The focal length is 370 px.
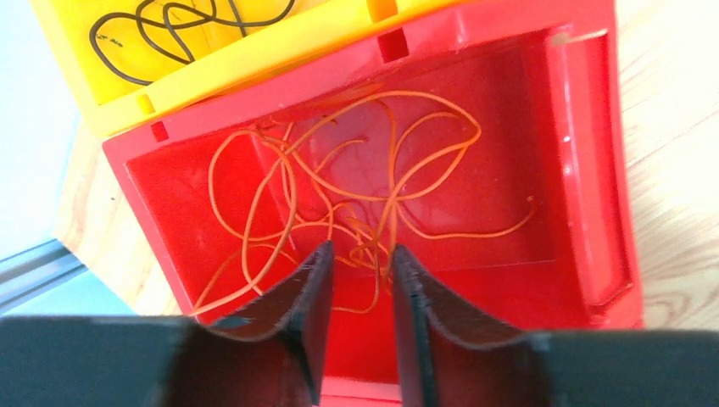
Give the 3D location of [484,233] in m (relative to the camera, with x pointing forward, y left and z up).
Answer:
(0.181, -0.058, -0.013)

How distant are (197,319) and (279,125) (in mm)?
104

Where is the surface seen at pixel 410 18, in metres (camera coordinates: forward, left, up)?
(0.087, -0.011, 0.045)

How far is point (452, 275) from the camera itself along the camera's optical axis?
18.9 cm

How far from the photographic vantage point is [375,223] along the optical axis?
20.1 centimetres

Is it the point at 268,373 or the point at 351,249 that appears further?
the point at 351,249

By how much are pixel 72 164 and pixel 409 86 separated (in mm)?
267

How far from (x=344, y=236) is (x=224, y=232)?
0.216ft

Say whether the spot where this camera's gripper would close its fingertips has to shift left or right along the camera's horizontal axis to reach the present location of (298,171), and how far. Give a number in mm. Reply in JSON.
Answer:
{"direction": "left", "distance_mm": 37}

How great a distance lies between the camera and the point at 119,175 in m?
0.14

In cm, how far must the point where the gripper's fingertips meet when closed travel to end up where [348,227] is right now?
5.9

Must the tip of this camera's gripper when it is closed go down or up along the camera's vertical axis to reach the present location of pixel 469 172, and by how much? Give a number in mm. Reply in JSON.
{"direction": "up", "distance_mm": 34}

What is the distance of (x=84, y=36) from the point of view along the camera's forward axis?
13.1 centimetres

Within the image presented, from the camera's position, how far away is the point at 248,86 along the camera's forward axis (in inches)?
4.43

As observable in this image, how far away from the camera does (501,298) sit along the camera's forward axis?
16.0cm

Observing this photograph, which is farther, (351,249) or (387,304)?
(351,249)

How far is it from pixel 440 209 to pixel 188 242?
0.12 m

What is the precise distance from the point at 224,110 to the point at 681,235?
0.614ft

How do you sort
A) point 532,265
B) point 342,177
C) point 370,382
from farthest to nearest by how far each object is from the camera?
point 342,177
point 532,265
point 370,382

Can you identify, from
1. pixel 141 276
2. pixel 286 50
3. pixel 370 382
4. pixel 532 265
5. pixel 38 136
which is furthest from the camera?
pixel 141 276

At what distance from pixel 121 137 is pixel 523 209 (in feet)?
0.56

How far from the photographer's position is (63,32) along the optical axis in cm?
12.7

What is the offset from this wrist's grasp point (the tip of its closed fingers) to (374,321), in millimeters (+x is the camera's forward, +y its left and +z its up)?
(22, -5, -36)

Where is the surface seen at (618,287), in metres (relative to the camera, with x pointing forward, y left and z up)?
(0.132, -0.092, -0.029)

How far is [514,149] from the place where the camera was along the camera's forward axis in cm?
16.2

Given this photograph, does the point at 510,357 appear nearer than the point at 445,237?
Yes

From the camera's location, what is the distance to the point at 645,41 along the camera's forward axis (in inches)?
5.28
